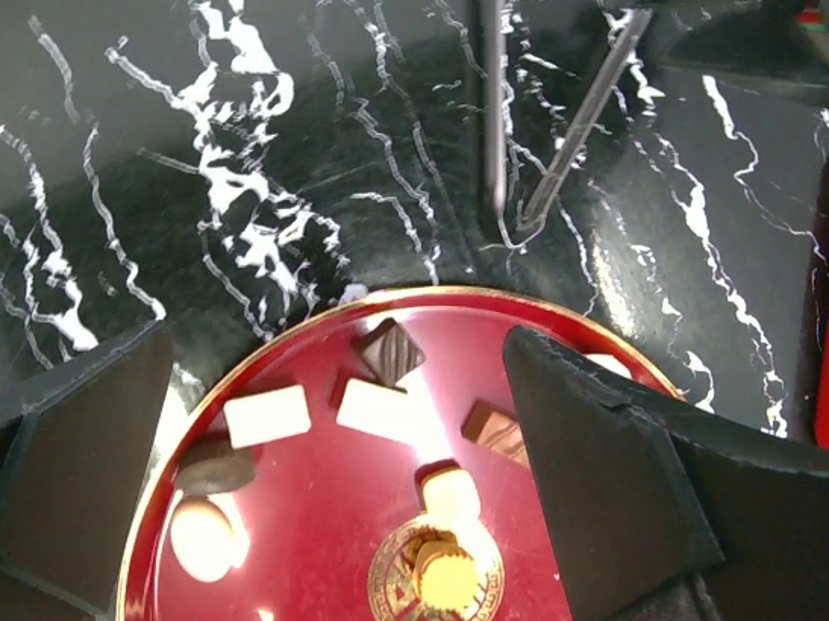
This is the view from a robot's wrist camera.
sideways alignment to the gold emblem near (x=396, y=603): right 3 cm
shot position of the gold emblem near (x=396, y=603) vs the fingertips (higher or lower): lower
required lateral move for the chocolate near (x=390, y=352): right
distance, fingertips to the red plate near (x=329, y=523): 18 cm
